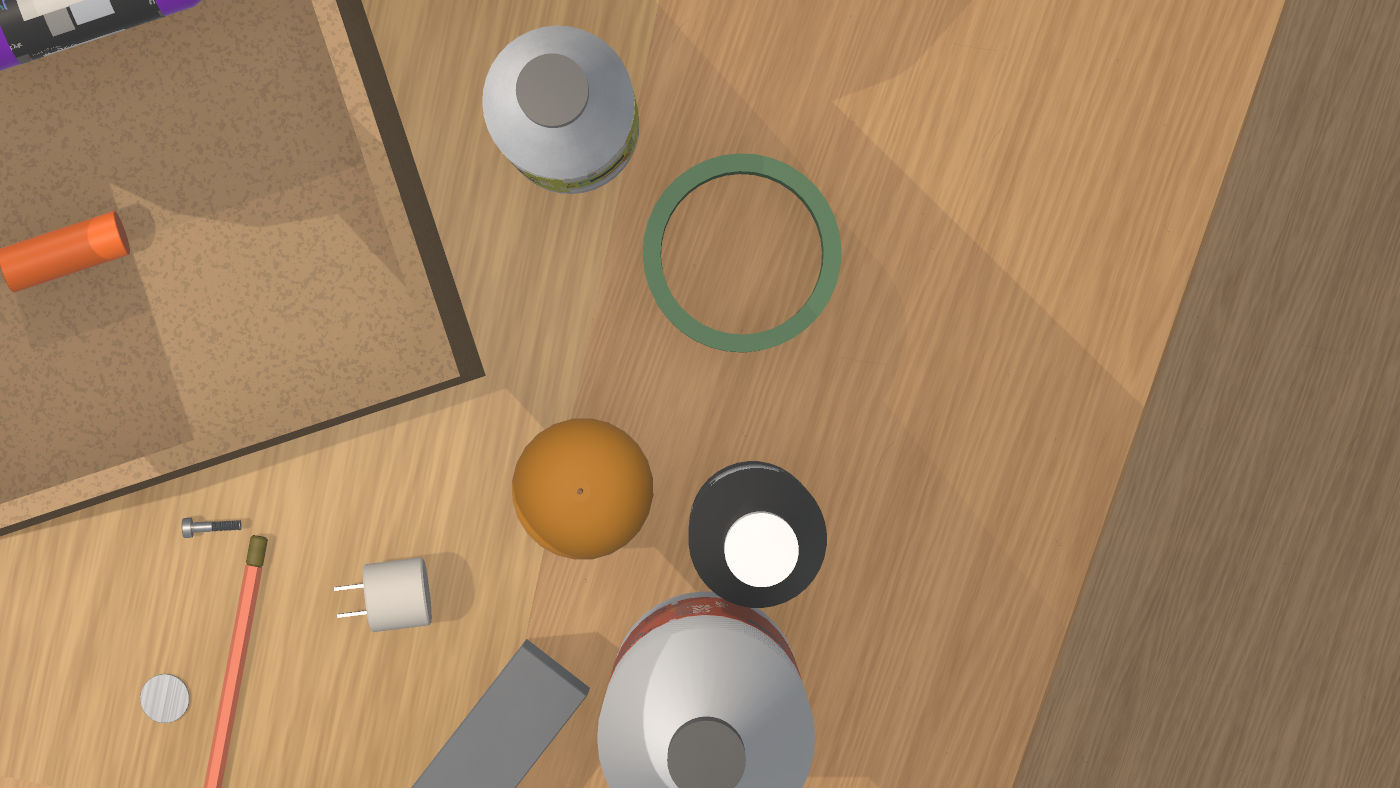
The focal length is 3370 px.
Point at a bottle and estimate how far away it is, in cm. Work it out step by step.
Pixel: (705, 701)
Endpoints: (607, 689), (804, 689)
Apparent span = 804 − 607 = 197 px
Real span ≈ 7.9 cm
Distance = focal length × real span / apparent span = 3370 × 7.9 / 197 = 135.1 cm
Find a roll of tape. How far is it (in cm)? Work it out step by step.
Pixel: (746, 168)
Endpoints: (653, 296), (830, 208)
Apparent span = √((830 − 653)² + (296 − 208)²) = 198 px
Real span ≈ 9.2 cm
Distance = focal length × real span / apparent span = 3370 × 9.2 / 198 = 156.6 cm
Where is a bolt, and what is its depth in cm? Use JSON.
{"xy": [207, 526], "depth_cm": 158.6}
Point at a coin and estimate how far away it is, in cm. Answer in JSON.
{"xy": [164, 698], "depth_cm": 159.2}
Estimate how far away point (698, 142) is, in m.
1.593
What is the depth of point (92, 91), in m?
1.589
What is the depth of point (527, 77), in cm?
139.4
